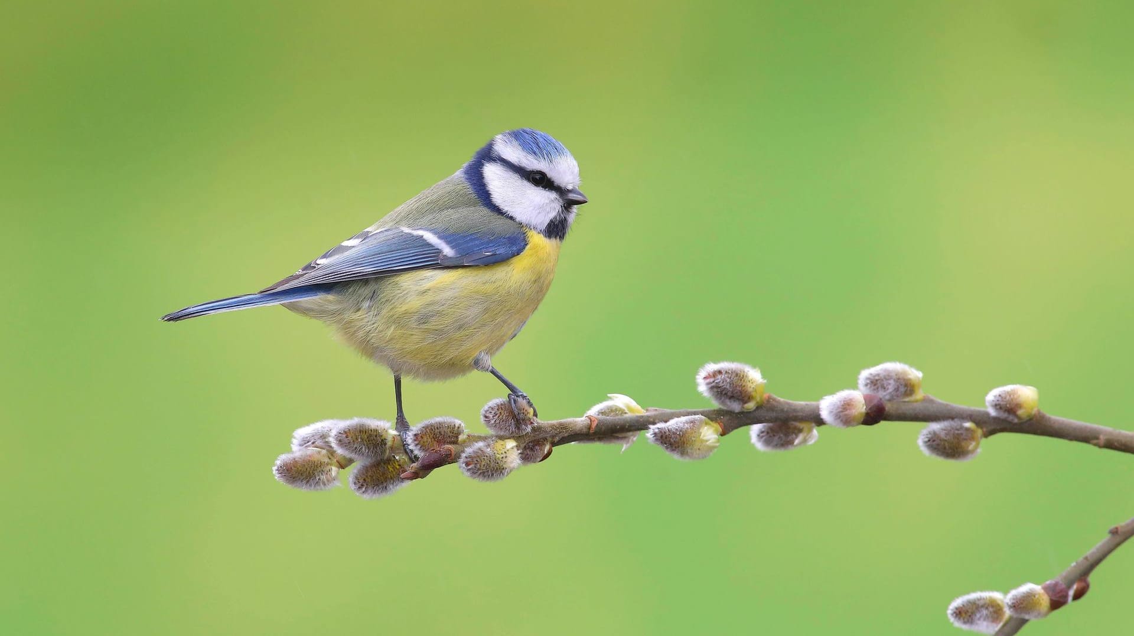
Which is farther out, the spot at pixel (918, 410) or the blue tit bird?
the blue tit bird

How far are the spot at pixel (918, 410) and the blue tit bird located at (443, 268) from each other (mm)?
132 millimeters

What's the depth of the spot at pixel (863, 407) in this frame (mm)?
241 millimeters

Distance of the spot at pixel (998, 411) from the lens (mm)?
240 millimeters

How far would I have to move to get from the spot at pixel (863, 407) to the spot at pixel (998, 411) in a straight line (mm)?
23 millimeters

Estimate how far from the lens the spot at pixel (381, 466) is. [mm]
255 millimeters

